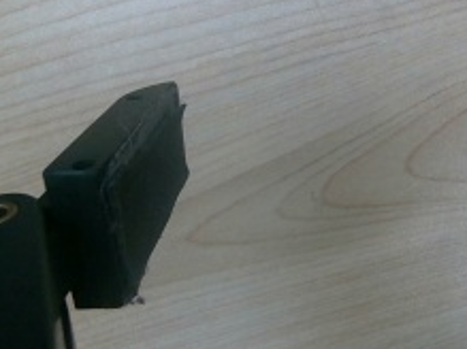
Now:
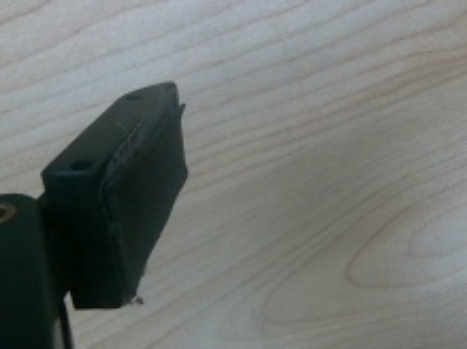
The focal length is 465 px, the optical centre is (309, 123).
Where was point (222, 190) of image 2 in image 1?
[292, 77]
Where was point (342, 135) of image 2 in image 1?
[412, 34]
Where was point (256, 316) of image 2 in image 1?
[316, 199]
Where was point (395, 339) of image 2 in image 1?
[451, 232]
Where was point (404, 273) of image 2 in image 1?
[464, 170]
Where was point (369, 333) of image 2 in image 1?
[426, 224]
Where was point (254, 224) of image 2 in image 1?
[321, 112]
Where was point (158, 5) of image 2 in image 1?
out of view
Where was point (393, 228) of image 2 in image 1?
[456, 127]
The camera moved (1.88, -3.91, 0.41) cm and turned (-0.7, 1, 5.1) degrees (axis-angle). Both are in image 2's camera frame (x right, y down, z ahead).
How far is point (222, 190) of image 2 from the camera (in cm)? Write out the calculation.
In image 1: (292, 77)
Lens distortion: small
With the camera's turn undone = (292, 77) rotated by (0.7, -1, -5.1) degrees = (280, 73)
Parallax in y = 73 - 190 = -117 px
Pixels from centre = 73 - 123 = -50 px
Depth = (focal length × move down - pixels from centre × move ahead) / parallax = (465 × (-3.91) - (-50) × 0.41) / (-117) = (-1818.15 - (-20.5)) / (-117) = -1797.65 / (-117) = 15.4 cm
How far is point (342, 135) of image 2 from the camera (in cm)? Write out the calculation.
In image 1: (412, 34)
Lens distortion: small
With the camera's turn undone = (412, 34) rotated by (0.7, -1, -5.1) degrees = (395, 20)
Parallax in y = 20 - 135 = -115 px
Pixels from centre = 20 - 123 = -103 px
Depth = (focal length × move down - pixels from centre × move ahead) / parallax = (465 × (-3.91) - (-103) × 0.41) / (-115) = (-1818.15 - (-42.23)) / (-115) = -1775.92 / (-115) = 15.4 cm
